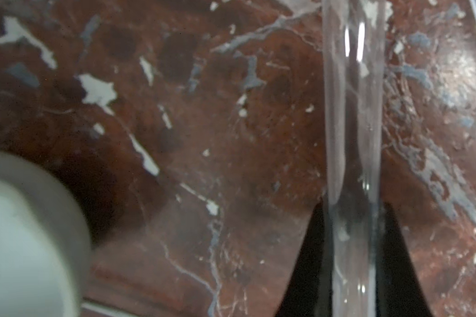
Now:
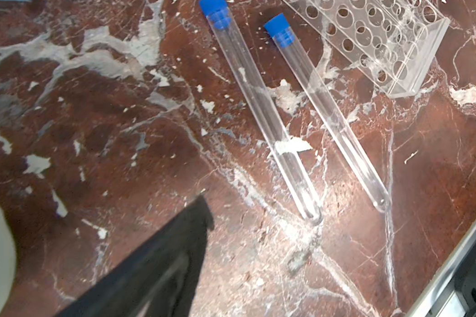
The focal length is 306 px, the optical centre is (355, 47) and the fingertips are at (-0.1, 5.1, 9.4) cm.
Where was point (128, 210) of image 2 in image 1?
[245, 183]
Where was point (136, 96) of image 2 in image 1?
out of view
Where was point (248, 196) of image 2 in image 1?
[447, 201]
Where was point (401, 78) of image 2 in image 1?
out of view
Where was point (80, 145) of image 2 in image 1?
[151, 67]
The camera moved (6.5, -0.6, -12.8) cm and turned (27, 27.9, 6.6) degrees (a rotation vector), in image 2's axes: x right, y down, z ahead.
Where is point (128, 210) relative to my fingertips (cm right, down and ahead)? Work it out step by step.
Match in image 1: (245, 183)
Lens distortion: small
Without the rotation = (245, 183) rotated by (-27, -27.9, -6.6) degrees = (-106, 660)
Disparity in y = 660 − 210 = 450 px
Pixels from centre = 660 − 47 = 613 px
Depth = (focal length × move down − pixels from centre × move ahead) / disparity = (306 × (-0.6) − 613 × (-12.8)) / 450 = (-183.6 − (-7846.4)) / 450 = 7662.8 / 450 = 17.0 cm
Right of the camera ≈ -12.7 cm
Down from the camera ≈ 8.5 cm
From the fingertips = (right, down, depth) − fingertips = (-12.7, 8.5, 17.0) − (-0.1, 5.1, 9.4) = (-12.6, 3.4, 7.6) cm
If I closed now, would that point be between the fingertips? no
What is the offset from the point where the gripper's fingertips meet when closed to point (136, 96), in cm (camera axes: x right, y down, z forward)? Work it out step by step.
Match in image 1: out of view, so can't triangulate
Estimated depth ≈ 18.1 cm
Right of the camera ≈ -13.0 cm
Down from the camera ≈ 2.7 cm
From the fingertips = (right, down, depth) − fingertips = (-13.0, 2.7, 18.1) − (-0.1, 5.1, 9.4) = (-12.9, -2.4, 8.7) cm
If I closed now, would that point be between the fingertips? no
